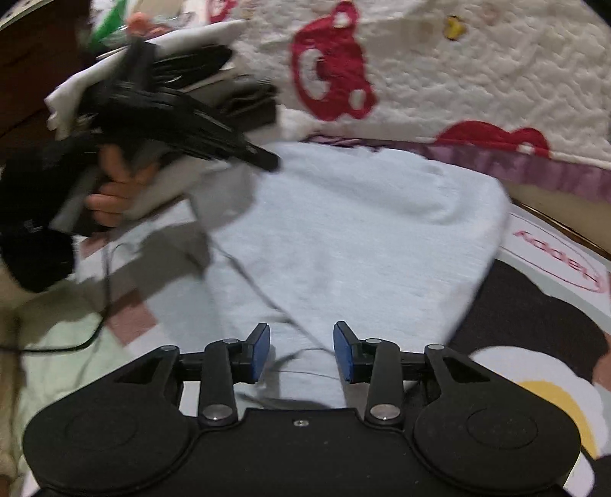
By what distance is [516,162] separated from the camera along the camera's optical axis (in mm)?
297

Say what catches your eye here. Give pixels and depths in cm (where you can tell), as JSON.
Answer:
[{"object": "black cable", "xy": [99, 329]}, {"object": "dark patterned mat", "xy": [535, 325], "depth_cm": 17.7}]

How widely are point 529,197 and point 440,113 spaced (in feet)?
0.61

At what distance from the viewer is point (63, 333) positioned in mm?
219

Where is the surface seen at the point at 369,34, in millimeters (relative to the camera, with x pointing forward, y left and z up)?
(347, -114, 381)

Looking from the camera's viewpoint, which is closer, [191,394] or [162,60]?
[191,394]

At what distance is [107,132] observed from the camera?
17.2 centimetres

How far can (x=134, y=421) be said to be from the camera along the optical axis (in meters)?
0.05

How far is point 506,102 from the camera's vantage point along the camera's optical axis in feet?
0.86

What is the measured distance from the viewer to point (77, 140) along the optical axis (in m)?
0.16

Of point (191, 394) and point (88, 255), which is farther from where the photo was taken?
point (88, 255)

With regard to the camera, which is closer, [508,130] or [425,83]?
[508,130]

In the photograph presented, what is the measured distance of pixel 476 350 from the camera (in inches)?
6.84

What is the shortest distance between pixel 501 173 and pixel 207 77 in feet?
1.54

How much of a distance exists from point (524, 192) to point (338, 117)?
1.195ft

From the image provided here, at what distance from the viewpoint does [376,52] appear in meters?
0.36

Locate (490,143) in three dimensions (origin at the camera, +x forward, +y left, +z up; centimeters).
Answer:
(31.5, -27.6, 17.5)

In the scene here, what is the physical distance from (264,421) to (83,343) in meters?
0.26
